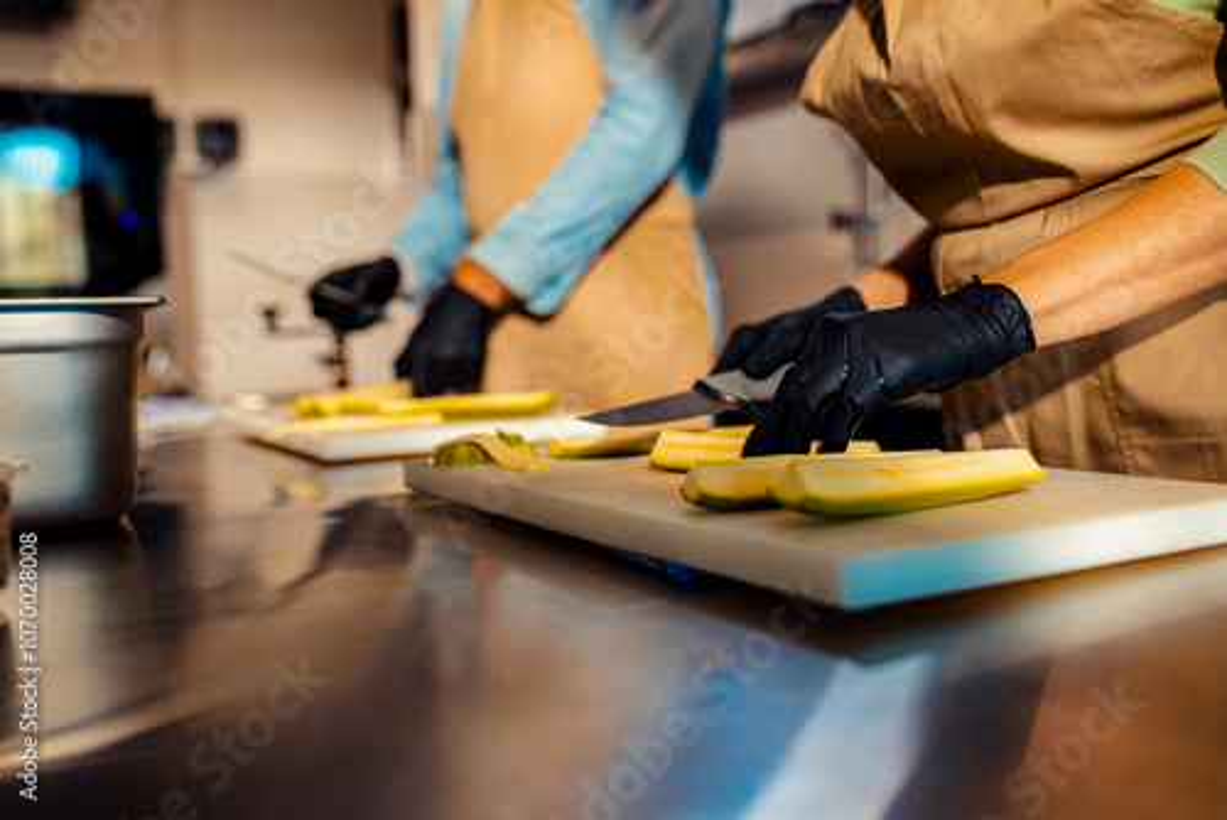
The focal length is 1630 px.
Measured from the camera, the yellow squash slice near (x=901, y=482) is ninety-four centimetres away.
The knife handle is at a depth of one hundred thirty-two centimetres.
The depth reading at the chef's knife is one hundred thirty-one centimetres.
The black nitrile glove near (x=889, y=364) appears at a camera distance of one hundred eight centimetres.
